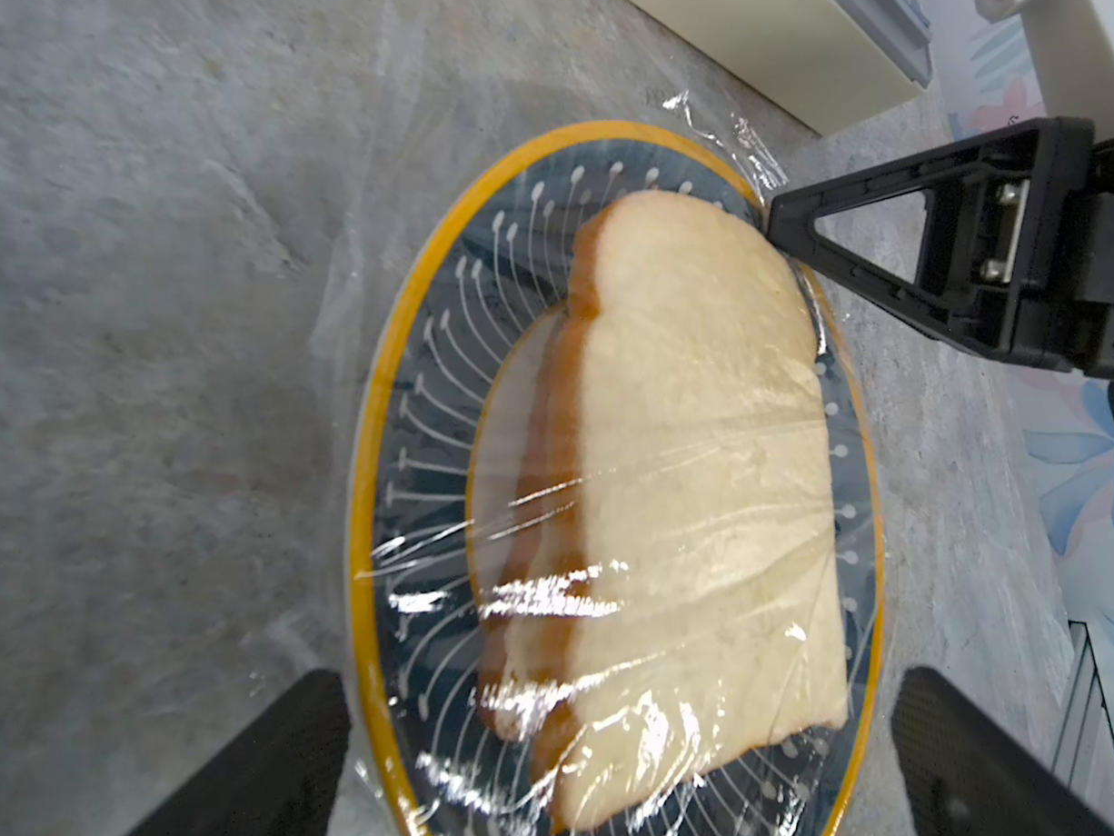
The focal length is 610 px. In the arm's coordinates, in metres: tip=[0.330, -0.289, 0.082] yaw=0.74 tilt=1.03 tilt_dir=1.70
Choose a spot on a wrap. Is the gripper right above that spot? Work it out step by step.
Wrap: pixel (568, 592)
Where the gripper would land: (539, 671)
Offset right in the picture ≈ 0.004 m
Offset up in the picture ≈ 0.012 m
Picture right, in the arm's axes = (cos(yaw), sin(yaw)) = (cos(0.74), sin(0.74)) = (0.738, 0.674)
Picture up, in the arm's axes = (-sin(yaw), cos(yaw)) = (-0.674, 0.738)
Move = offset right · picture right + offset up · picture up = 0.004 · (0.738, 0.674) + 0.012 · (-0.674, 0.738) = (-0.005, 0.012) m
Goal = tip + move = (0.330, -0.289) + (-0.005, 0.012) = (0.325, -0.277) m
Distance to move = √((-0.005)² + 0.012²) = 0.013 m
Lined up (within 0.02 m)? 0.013 < 0.02, so yes
